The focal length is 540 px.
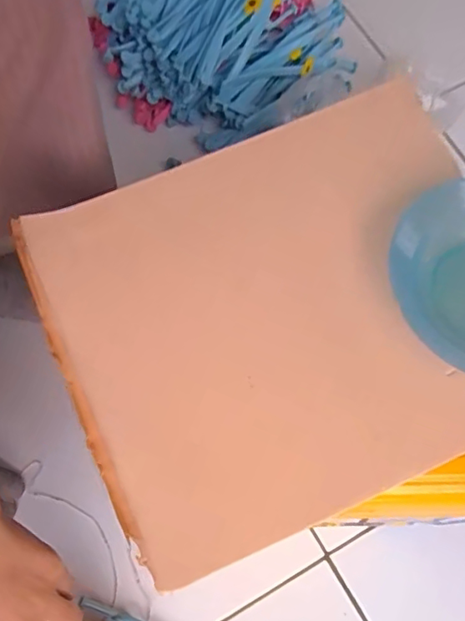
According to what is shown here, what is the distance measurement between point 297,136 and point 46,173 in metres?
0.172

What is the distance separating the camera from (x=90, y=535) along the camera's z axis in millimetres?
485

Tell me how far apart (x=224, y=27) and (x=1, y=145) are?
363 millimetres

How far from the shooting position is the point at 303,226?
0.358m

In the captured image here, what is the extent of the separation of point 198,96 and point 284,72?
0.348 ft

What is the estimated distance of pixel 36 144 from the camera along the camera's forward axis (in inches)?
14.65

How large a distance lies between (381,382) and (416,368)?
0.023m

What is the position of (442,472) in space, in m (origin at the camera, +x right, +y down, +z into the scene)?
(0.125, 0.098, 0.312)

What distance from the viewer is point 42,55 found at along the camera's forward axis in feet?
1.084

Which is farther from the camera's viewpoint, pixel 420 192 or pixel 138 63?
pixel 138 63

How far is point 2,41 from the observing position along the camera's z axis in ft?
1.012

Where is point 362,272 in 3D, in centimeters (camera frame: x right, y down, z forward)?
(8.0, -1.9, 34.5)

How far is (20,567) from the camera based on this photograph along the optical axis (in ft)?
0.851

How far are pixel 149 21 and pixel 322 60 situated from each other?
0.222 meters

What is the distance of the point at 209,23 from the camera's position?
635 mm

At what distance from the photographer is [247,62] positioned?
709 mm

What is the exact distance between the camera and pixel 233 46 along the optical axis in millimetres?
680

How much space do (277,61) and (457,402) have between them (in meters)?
0.508

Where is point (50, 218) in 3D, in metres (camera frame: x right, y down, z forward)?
(-0.111, -0.051, 0.337)
